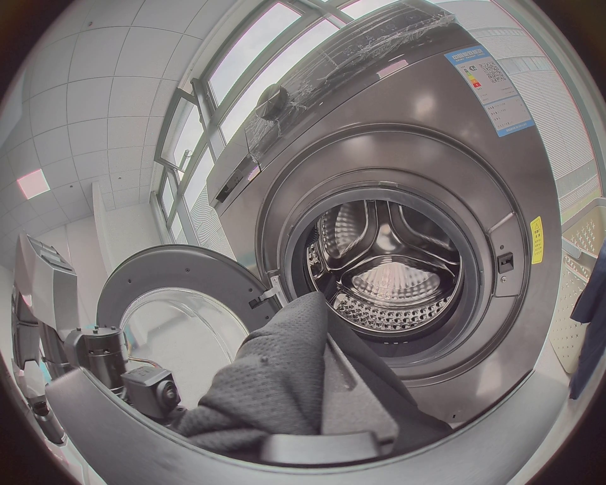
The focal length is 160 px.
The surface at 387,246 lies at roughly 45.7 cm from the camera.
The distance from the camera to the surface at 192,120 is 158.1 cm.
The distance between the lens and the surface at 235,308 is 29.0 cm.
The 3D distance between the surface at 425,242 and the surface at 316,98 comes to 43.8 cm.
